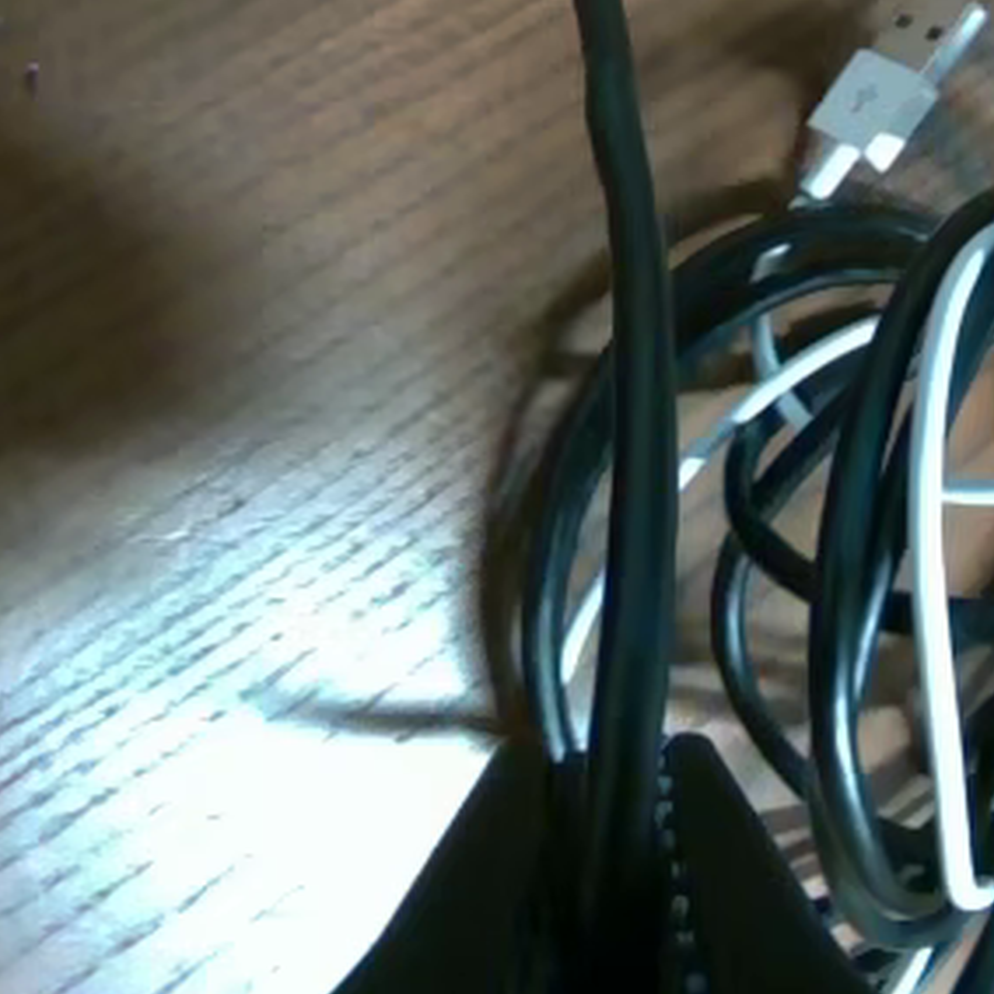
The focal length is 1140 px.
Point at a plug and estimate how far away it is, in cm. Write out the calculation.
Pixel: (883, 96)
Opposite edges: (844, 67), (922, 121)
Size in pixels = sqrt((922 - 844)^2 + (121 - 67)^2) = 95 px
Real size ≈ 1.4 cm
Distance from the camera = focal length * real size / size in pixels = 1140 * 1.4 / 95 = 16.8 cm
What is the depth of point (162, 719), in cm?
13.2
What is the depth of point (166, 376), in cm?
12.7
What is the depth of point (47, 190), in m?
0.12
